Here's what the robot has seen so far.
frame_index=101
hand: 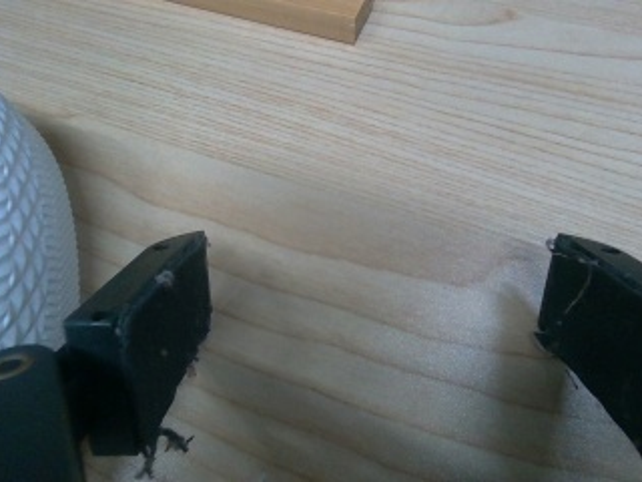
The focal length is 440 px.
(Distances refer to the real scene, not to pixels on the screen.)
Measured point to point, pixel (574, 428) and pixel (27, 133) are 0.14 metres apart.
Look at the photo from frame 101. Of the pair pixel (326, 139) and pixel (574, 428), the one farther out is pixel (326, 139).
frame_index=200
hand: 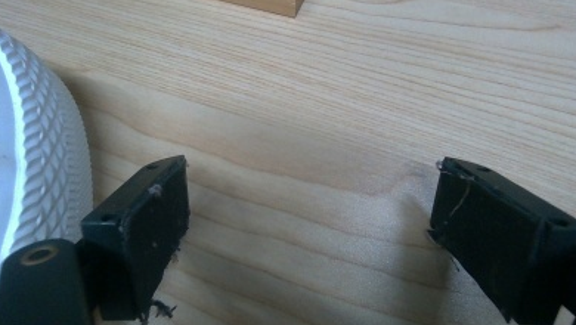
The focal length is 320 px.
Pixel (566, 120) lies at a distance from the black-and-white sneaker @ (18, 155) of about 0.18 metres.
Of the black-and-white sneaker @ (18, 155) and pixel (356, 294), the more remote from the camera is pixel (356, 294).
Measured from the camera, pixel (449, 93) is 0.13 metres away.
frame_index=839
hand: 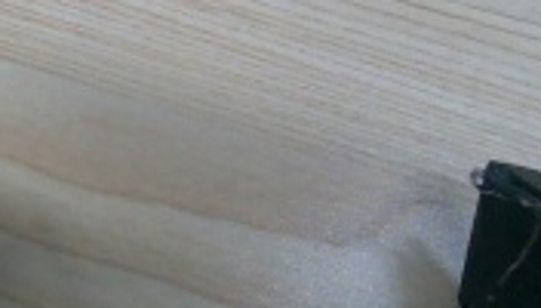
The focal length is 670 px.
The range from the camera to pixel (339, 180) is 0.12 metres.
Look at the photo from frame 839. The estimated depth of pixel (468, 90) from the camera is 0.13 metres.
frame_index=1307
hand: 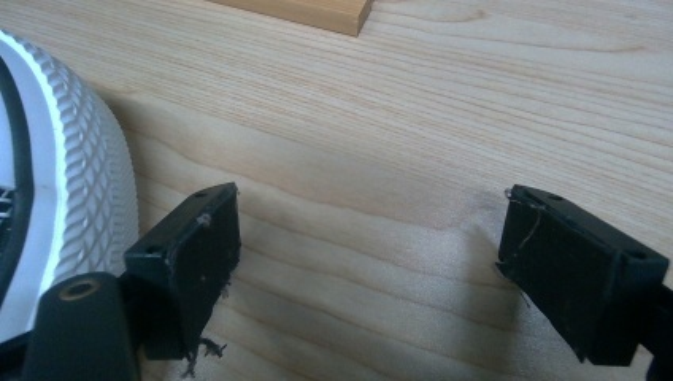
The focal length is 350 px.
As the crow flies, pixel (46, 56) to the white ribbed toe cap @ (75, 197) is 0.05 metres.
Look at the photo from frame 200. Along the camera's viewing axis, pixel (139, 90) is 0.13 metres out.
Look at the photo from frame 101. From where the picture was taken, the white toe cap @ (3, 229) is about 0.08 metres away.
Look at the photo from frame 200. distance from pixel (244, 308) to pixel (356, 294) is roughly 0.03 metres
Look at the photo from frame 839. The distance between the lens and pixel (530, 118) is 0.13 metres.
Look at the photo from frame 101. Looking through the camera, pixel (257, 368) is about 0.10 metres away.
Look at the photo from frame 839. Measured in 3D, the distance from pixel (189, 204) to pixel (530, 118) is 0.06 metres.
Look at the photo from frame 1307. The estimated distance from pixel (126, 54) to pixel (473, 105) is 0.14 metres.
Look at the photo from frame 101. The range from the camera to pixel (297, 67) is 0.14 metres.
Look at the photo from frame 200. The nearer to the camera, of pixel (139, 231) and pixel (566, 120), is pixel (139, 231).
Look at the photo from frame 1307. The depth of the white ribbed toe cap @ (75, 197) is 0.08 metres.
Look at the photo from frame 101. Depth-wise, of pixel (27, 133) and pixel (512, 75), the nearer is pixel (27, 133).
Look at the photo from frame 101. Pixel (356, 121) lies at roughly 0.13 metres from the camera.
